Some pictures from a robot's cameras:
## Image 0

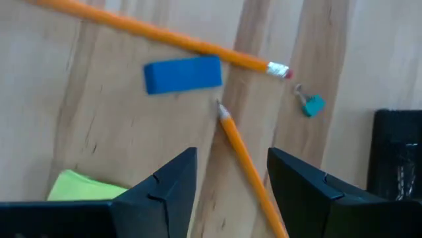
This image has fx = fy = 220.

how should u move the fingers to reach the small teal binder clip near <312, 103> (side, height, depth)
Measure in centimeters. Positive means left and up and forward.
-6.1, +1.0, +5.7
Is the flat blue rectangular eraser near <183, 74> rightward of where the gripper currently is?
no
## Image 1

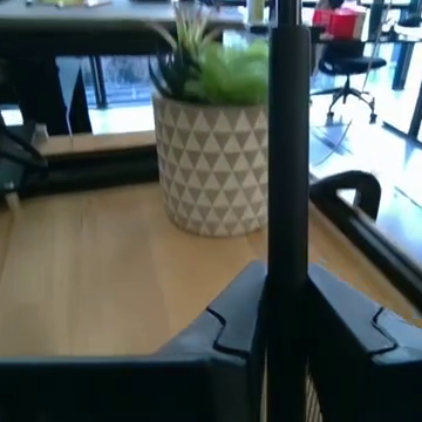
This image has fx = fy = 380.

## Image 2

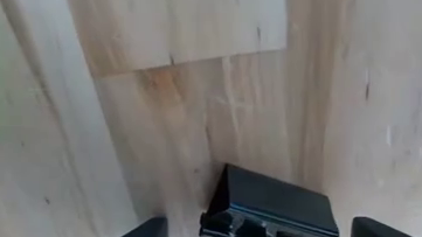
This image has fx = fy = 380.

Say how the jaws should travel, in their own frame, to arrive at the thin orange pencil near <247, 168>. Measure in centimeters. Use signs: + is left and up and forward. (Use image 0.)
-1.2, -2.9, +3.2
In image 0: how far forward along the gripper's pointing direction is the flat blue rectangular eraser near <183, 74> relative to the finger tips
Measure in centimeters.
4.2
